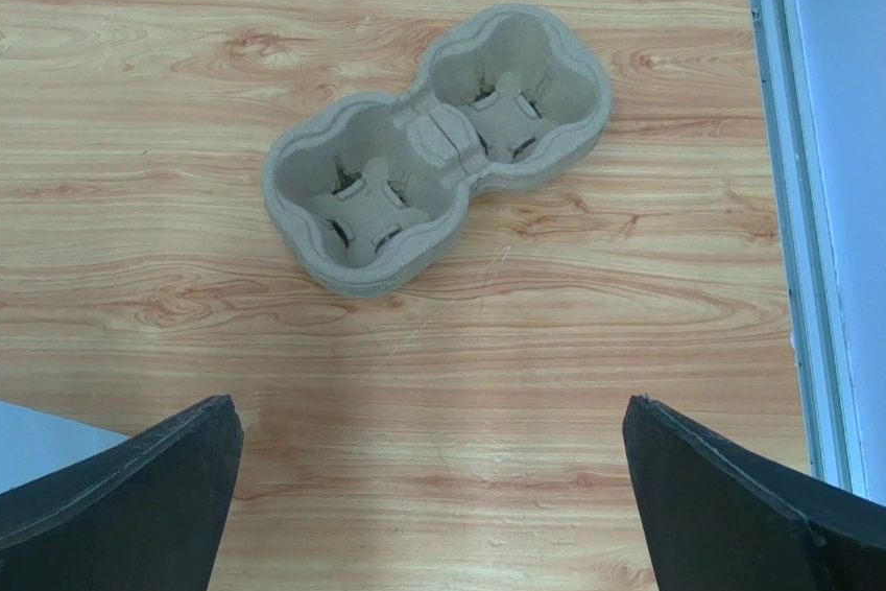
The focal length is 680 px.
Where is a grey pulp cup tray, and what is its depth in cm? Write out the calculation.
Position in the image: (376, 170)
Opposite edges: (290, 246), (581, 42)
Size in the image = sqrt((581 - 290)**2 + (246 - 42)**2) = 355 px
Actual size ~ 21.6 cm
Depth = focal length * actual size / size in the image = 680 * 21.6 / 355 = 41.4 cm
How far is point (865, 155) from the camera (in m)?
0.48
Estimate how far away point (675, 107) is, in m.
0.48
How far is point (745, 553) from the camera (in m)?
0.09
